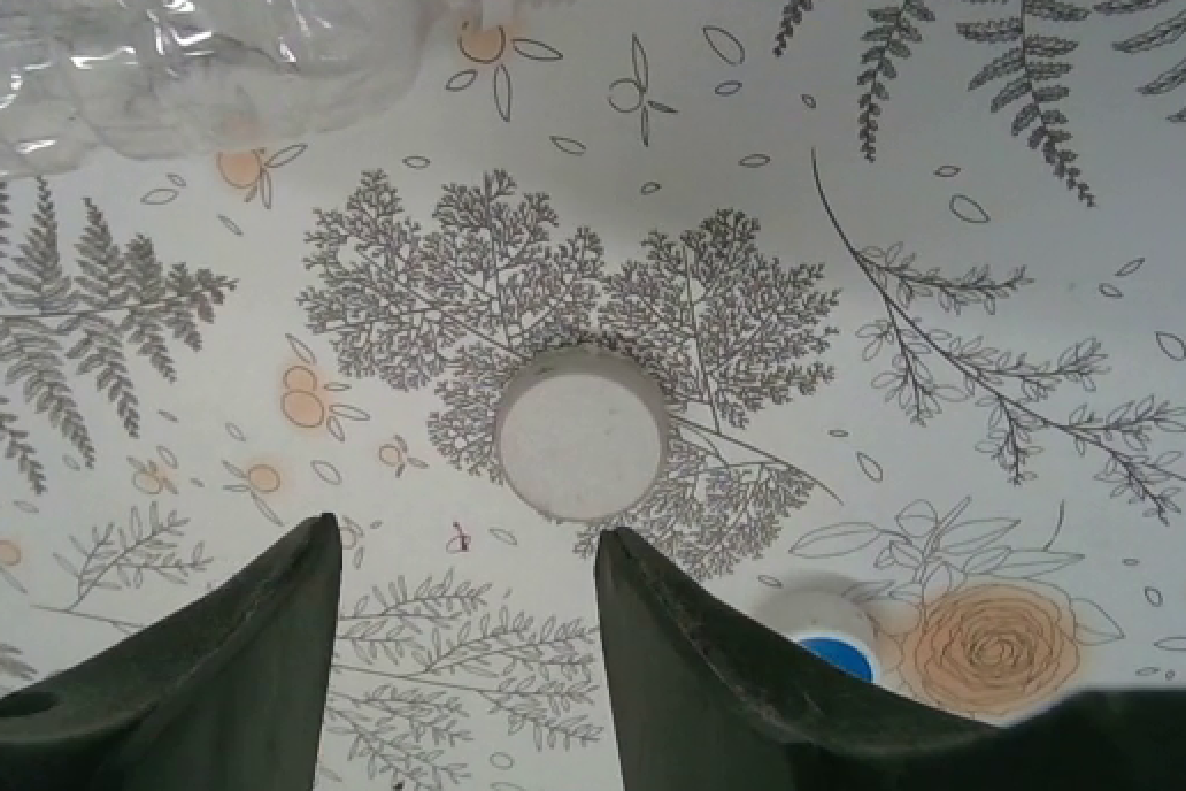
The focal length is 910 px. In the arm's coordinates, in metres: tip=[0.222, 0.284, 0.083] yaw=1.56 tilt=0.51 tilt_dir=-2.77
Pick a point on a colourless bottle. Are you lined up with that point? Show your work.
Colourless bottle: at (81, 12)
Spot straight below the gripper: (524, 403)
Offset right in the image ≈ -0.101 m
Offset up in the image ≈ 0.081 m
Image right, in the arm's axes = (cos(yaw), sin(yaw)) = (cos(1.56), sin(1.56)) = (0.011, 1.000)
Image up, in the arm's axes = (-sin(yaw), cos(yaw)) = (-1.000, 0.011)
Move = offset right × image right + offset up × image up = -0.101 × (0.011, 1.000) + 0.081 × (-1.000, 0.011) = (-0.082, -0.100) m
Target = tip + move = (0.222, 0.284) + (-0.082, -0.100) = (0.140, 0.184) m
Distance to move = √((-0.082)² + (-0.100)²) = 0.129 m
Lined up (within 0.02 m)? 0.129 ≥ 0.02, so no
